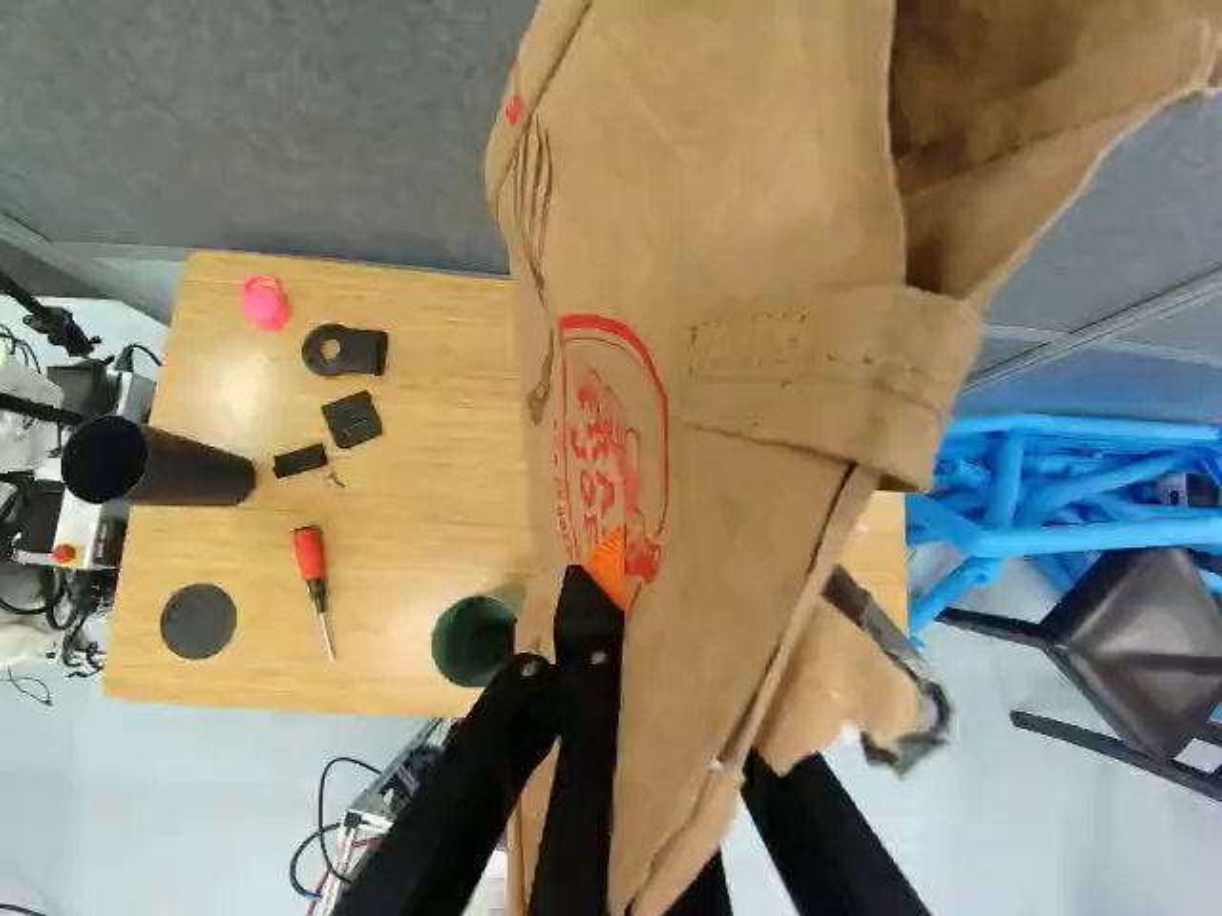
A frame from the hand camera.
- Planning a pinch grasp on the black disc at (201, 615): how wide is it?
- approximately 9.6 cm
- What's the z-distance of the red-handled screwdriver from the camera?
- approximately 57.6 cm
